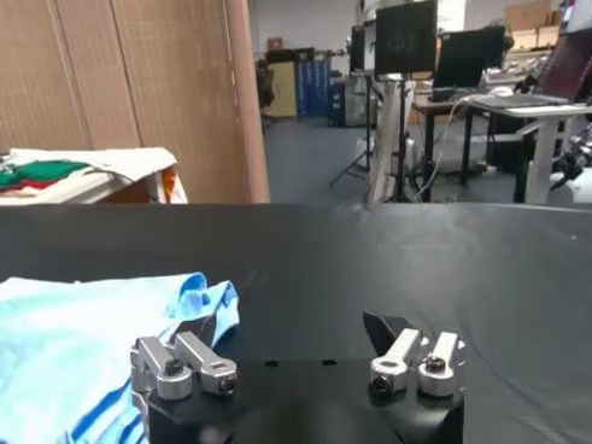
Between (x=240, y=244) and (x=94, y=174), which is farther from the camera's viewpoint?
(x=94, y=174)

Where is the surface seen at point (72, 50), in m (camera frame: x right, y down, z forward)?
(-1.155, -0.888, 1.984)

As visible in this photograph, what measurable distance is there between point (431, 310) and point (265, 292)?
0.16 meters

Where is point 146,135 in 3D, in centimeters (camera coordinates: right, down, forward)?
(-73.2, -42.0, 189.9)

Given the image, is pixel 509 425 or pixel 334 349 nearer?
pixel 509 425

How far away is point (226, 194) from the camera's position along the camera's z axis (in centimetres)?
214.7

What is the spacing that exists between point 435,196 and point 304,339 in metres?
2.96

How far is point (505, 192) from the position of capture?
10.107 feet

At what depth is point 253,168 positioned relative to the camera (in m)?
1.67

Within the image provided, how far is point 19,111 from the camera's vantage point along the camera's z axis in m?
2.05

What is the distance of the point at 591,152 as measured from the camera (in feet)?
5.60

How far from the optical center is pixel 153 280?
38.3cm

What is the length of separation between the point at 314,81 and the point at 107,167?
5636 millimetres

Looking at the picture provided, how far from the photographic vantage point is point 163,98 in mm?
1869

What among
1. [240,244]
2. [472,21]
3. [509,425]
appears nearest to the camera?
[509,425]

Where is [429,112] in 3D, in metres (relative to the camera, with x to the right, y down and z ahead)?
(0.691, -0.566, 2.109)

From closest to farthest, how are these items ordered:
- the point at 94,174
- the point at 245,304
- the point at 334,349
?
the point at 334,349, the point at 245,304, the point at 94,174

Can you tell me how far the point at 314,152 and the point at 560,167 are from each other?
3.15 meters

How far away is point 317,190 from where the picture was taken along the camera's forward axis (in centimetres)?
342.7

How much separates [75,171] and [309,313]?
0.89 m

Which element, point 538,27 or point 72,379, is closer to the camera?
point 72,379

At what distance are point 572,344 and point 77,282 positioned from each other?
0.51 meters

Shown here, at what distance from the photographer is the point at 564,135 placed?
5.641 feet
